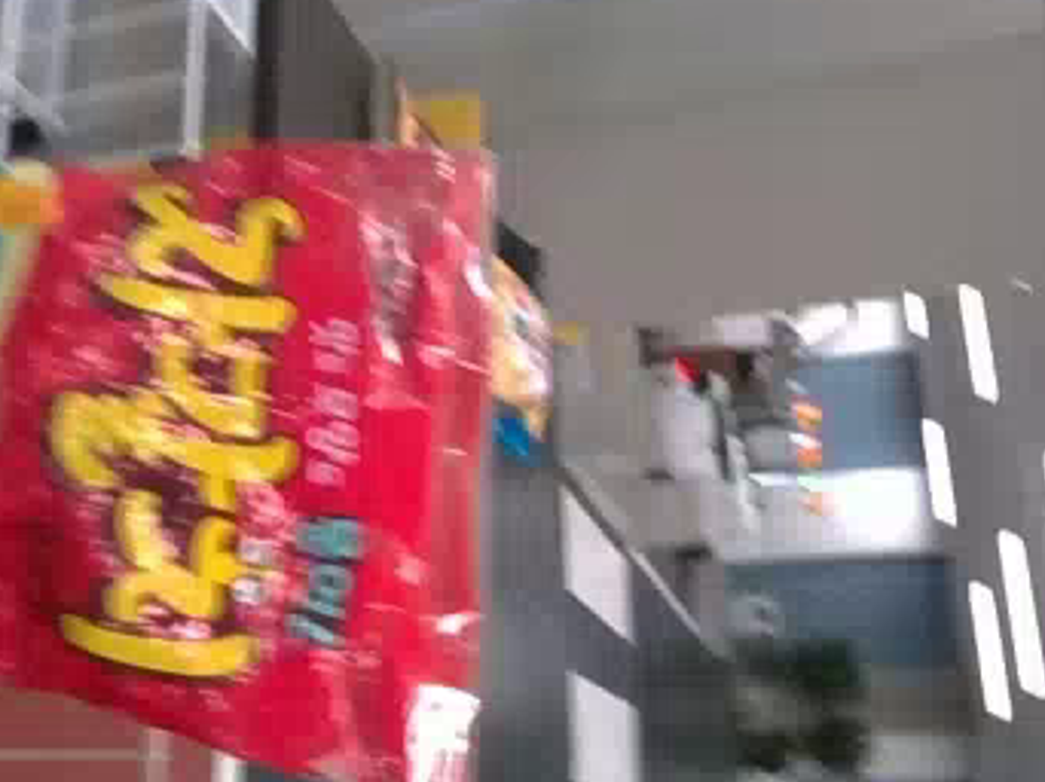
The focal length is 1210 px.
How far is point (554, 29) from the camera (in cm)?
172.2
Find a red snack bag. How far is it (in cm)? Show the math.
Pixel: (215, 514)
Edge pixels: (200, 738), (221, 155)
Size in pixels = √((221 − 200)² + (738 − 155)²) = 583 px
Actual size ≈ 14.6 cm
Depth = focal length × actual size / size in pixels = 1210 × 14.6 / 583 = 30.3 cm
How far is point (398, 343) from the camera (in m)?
0.306
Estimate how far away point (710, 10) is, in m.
1.638
